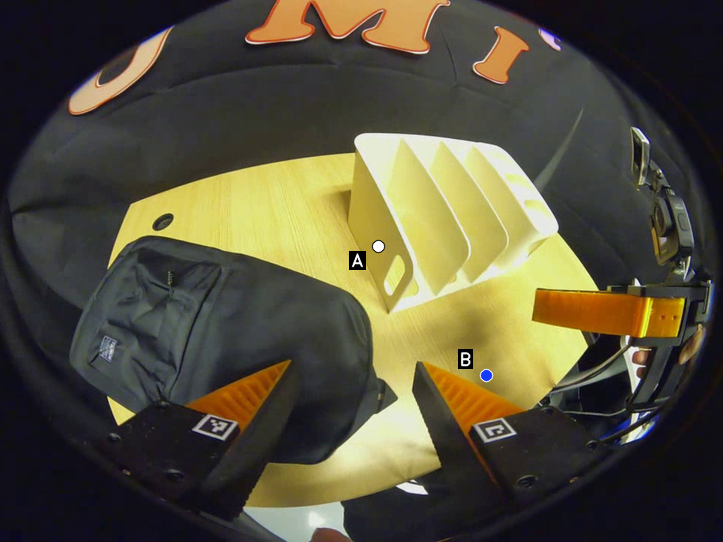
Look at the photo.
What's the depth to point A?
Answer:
About 13.7in
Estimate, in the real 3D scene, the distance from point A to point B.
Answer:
About 11.9in
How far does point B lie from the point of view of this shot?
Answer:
About 13.0in
